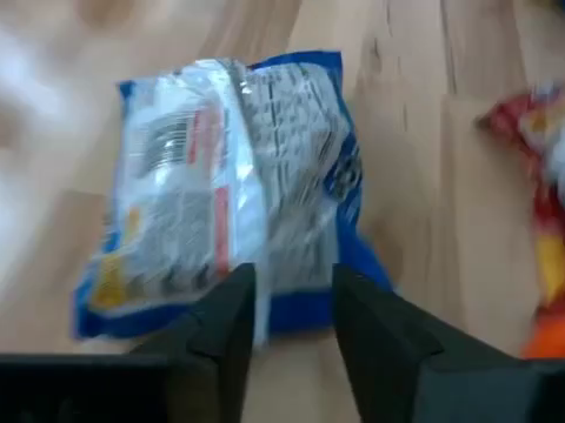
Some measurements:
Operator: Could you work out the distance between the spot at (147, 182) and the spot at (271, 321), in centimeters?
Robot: ~6.7 centimeters
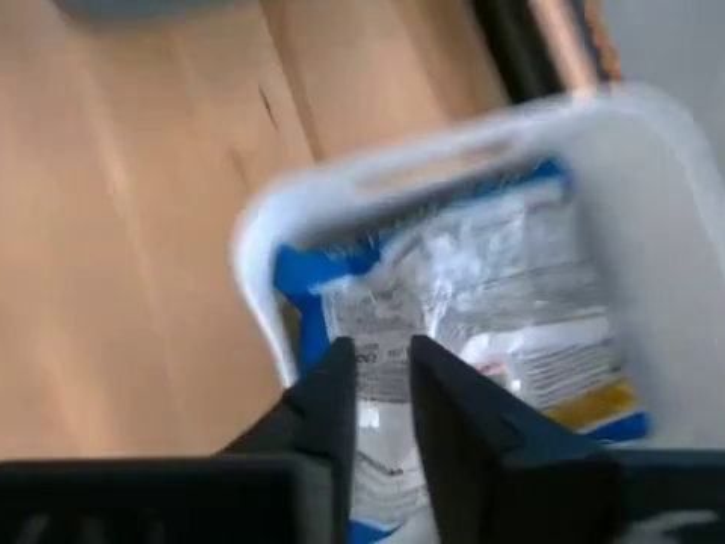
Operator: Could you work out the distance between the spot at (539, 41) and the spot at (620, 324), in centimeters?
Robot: ~12.5 centimeters
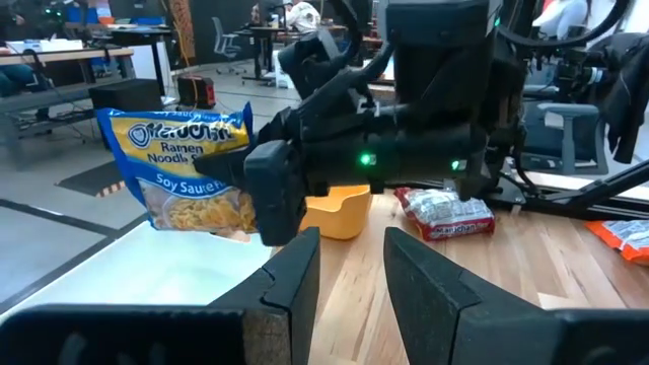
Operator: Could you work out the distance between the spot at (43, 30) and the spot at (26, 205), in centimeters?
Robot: ~182.7 centimeters
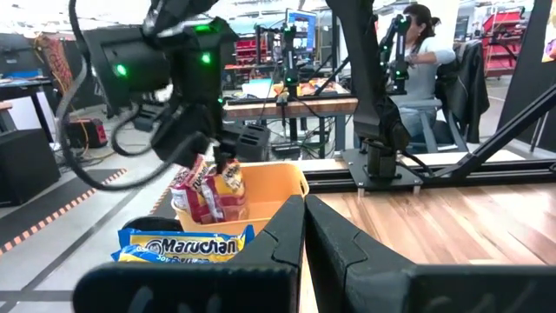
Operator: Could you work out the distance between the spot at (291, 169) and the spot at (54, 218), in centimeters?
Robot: ~258.4 centimeters
